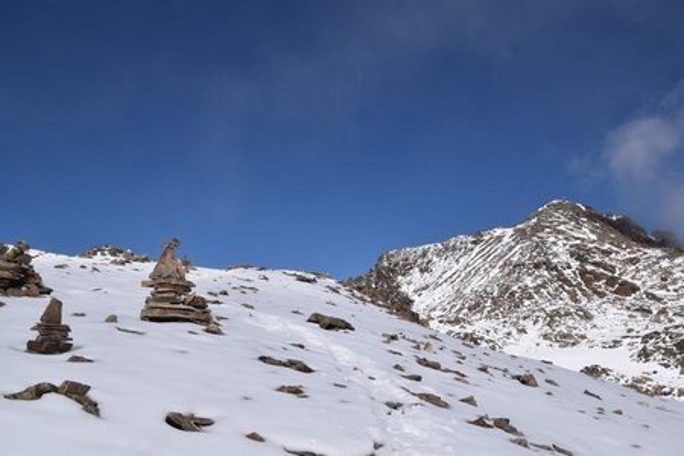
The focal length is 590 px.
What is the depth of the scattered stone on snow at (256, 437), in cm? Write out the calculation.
Opposite edges: (246, 433), (265, 442)
Physical size ≈ 25.2 cm
Size in pixels = √((265 - 246)² + (442 - 433)²) = 21 px
Depth = focal length × physical size / size in pixels = 590 × 25.2 / 21 = 708.0 cm
